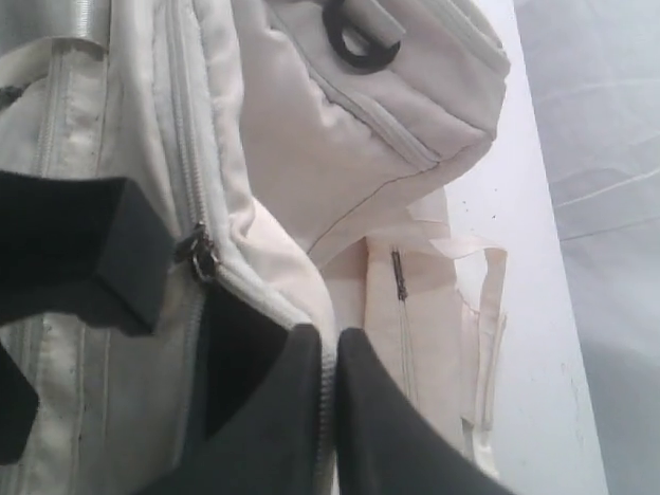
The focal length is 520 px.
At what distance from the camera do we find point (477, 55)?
330 millimetres

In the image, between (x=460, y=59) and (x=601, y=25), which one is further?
(x=601, y=25)

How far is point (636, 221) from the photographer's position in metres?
0.660

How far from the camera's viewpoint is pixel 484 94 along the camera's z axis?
13.20 inches

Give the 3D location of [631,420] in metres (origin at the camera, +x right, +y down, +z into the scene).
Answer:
(0.367, 0.210, 0.648)

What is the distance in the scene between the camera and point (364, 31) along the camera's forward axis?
0.288 metres

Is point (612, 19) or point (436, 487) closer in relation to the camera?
point (436, 487)

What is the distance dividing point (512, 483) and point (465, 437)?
76 millimetres

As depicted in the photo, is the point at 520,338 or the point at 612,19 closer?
the point at 520,338

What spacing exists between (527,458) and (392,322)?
226mm

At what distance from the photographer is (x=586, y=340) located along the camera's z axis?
2.311ft

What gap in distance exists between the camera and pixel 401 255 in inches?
16.98

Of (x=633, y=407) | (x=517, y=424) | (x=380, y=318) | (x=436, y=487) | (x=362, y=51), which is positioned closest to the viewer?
(x=436, y=487)

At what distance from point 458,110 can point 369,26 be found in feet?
0.263

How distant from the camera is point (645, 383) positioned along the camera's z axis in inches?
25.04

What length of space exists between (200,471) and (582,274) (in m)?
0.745

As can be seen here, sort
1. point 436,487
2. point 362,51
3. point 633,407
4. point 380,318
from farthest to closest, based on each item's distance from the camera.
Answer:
point 633,407, point 380,318, point 362,51, point 436,487

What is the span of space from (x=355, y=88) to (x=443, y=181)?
0.342 ft

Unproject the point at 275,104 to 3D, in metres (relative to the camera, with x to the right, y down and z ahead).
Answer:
(-0.030, -0.078, 0.282)

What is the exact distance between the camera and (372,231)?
0.407 meters

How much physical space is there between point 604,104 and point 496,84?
45.7 centimetres

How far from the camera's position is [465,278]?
523mm

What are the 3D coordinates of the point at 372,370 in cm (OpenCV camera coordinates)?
(0.8, 2.3, 9.7)
